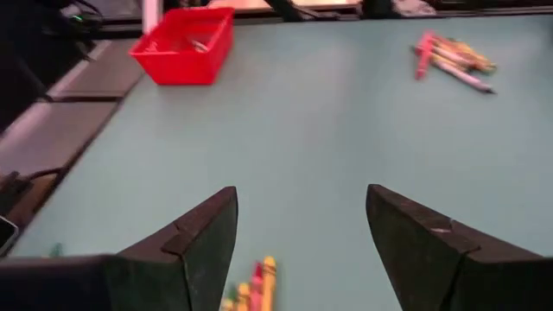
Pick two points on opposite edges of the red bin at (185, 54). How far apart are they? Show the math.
Actual span ≈ 13.8 cm
Edges: (134, 46), (231, 46)
Span in the image = 231 − 134 = 97 px
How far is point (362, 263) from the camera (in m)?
0.212
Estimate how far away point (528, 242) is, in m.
0.212
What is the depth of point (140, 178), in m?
0.290
